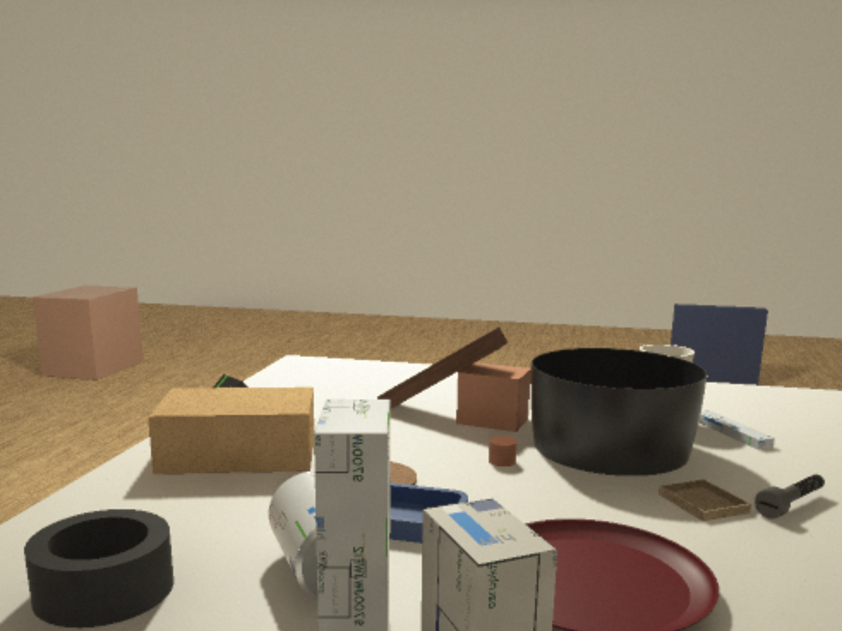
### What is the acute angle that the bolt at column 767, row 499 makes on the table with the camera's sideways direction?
38 degrees

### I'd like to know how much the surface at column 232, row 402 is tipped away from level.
0 degrees

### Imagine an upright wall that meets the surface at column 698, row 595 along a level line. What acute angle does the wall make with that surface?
68 degrees

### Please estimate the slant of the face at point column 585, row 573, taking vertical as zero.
90 degrees

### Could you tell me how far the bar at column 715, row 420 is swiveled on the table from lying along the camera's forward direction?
19 degrees

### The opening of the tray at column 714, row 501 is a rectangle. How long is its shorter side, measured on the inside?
5.5cm

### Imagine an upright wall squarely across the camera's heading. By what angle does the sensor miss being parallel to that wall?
10 degrees

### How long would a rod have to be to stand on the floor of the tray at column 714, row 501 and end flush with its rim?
0.8cm

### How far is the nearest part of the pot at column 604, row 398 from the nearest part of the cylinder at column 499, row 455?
3.6cm

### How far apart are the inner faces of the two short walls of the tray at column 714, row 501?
6.7cm

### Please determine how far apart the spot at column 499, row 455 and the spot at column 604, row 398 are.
13.9cm

